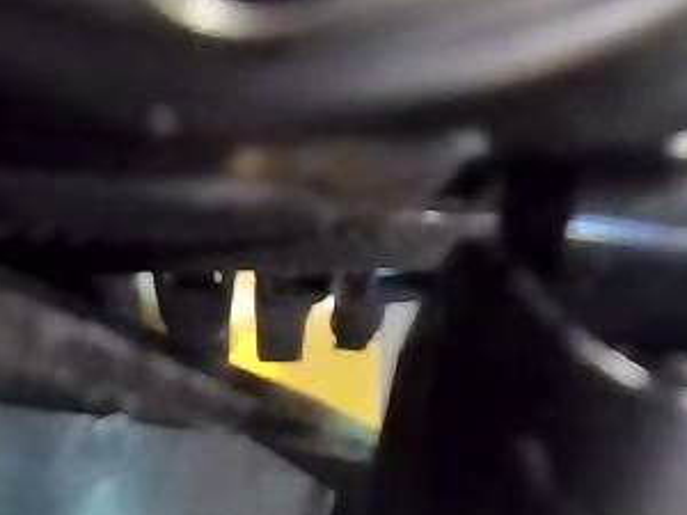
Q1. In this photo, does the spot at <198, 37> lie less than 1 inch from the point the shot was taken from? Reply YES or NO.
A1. NO.

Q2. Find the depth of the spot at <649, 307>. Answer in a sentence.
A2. The camera is 2 inches from the spot at <649, 307>.

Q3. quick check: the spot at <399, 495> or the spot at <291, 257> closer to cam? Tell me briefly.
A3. The spot at <399, 495>, by the look of it.

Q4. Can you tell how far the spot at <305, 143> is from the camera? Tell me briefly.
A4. Somewhere near 2 inches.

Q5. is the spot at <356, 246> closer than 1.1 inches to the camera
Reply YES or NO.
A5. NO.

